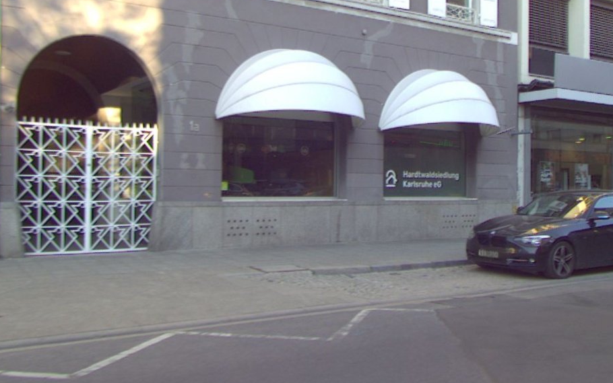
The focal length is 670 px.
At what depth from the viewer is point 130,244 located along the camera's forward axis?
39.5ft

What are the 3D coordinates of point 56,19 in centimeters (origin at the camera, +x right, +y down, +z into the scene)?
(-414, -275, 1102)

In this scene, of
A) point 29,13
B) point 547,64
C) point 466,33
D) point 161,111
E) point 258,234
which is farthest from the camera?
point 547,64

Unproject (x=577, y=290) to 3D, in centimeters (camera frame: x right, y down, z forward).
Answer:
(378, 133, 937)

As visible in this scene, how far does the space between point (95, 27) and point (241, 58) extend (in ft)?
9.12

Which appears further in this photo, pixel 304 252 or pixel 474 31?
pixel 474 31

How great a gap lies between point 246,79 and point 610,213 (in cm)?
669

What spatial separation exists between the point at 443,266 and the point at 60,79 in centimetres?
941

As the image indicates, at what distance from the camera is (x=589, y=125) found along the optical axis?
66.6ft

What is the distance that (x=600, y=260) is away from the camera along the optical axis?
11.3 metres

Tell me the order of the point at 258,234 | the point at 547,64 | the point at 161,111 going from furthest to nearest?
1. the point at 547,64
2. the point at 258,234
3. the point at 161,111

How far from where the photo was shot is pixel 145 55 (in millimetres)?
11858

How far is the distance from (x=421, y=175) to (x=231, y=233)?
17.0ft

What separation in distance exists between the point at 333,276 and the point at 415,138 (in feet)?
33.3

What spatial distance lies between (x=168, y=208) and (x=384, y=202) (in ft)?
16.2

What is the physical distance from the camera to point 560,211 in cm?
1285

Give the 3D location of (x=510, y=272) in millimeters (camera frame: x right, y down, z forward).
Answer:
(3418, 1298, 11237)

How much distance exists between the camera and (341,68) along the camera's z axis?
44.3 ft

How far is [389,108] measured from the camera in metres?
14.6

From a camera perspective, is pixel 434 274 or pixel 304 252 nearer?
pixel 434 274

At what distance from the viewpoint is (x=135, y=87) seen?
14.4 meters

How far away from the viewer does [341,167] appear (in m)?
14.5

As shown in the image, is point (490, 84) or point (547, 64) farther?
point (547, 64)
